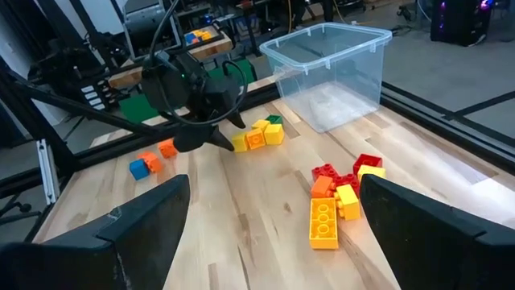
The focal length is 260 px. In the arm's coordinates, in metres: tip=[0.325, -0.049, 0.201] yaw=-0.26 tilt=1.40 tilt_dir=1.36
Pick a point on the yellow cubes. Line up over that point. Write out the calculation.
Yellow cubes: at (259, 134)
Where the gripper would land: below the picture
Error right in the picture ≈ -0.052 m
Error up in the picture ≈ 0.377 m
Picture right, in the arm's axes = (cos(yaw), sin(yaw)) = (cos(-0.26), sin(-0.26)) = (0.966, -0.257)
Picture up, in the arm's axes = (-sin(yaw), cos(yaw)) = (0.257, 0.966)
Move = error right · picture right + error up · picture up = -0.052 · (0.966, -0.257) + 0.377 · (0.257, 0.966) = (0.047, 0.378) m
Goal = tip + move = (0.325, -0.049) + (0.047, 0.378) = (0.372, 0.329) m
Length of the move = √(0.047² + 0.378²) = 0.381 m
Already lined up (within 0.02 m)? 0.381 ≥ 0.02, so no
